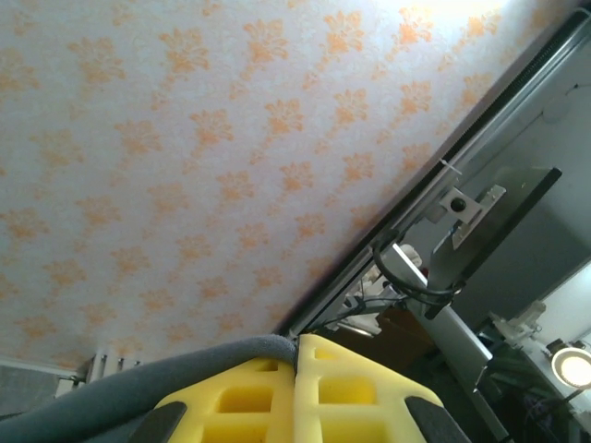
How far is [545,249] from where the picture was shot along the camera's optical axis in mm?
2890

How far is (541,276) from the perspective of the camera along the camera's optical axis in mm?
2925

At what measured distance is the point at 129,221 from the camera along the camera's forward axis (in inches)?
20.30

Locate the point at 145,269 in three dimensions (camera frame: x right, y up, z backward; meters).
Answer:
(-0.228, -0.073, -0.568)

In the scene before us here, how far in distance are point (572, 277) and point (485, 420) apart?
134.5cm

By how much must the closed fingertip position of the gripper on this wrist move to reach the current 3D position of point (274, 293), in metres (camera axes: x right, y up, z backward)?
(-0.031, -0.096, -0.570)

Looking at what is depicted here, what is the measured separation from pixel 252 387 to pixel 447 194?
56.8 centimetres

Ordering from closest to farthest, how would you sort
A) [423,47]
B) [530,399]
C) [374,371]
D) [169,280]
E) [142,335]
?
1. [374,371]
2. [423,47]
3. [169,280]
4. [142,335]
5. [530,399]

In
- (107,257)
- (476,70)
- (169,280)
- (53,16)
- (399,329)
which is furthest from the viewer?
(399,329)

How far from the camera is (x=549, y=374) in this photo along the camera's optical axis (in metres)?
2.796

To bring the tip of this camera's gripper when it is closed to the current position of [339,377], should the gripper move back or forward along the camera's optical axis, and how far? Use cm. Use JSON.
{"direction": "back", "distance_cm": 2.2}

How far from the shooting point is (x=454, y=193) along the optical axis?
57.0cm

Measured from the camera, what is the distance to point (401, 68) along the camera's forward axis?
0.477 m

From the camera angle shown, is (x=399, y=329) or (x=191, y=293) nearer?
(x=191, y=293)

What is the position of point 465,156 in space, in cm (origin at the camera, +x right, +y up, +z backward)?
(26.8, 10.1, -55.3)

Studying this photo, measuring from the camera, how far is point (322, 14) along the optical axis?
0.420 meters

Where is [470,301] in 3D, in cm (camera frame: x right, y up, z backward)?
(160.6, -70.7, -322.9)

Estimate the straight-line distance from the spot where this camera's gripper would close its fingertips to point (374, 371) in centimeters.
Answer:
2.6

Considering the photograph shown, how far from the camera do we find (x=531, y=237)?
292.3 centimetres

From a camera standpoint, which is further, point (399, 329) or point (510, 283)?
point (510, 283)

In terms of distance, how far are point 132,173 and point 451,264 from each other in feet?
1.496

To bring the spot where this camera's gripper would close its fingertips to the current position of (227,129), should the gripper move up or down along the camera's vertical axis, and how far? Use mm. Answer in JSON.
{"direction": "up", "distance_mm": 156}

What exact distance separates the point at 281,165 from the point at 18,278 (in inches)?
16.34

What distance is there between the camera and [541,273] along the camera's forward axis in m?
2.923

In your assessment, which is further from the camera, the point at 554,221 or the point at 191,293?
the point at 554,221

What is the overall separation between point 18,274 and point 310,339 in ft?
1.925

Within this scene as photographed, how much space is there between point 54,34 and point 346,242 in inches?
19.12
